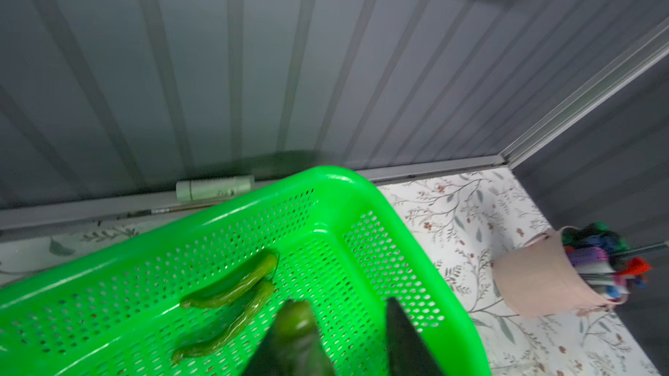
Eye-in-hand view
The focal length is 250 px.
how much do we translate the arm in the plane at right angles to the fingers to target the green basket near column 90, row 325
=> 204 mm left, then 111 mm down
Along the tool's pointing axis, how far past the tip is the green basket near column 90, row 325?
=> 65 mm
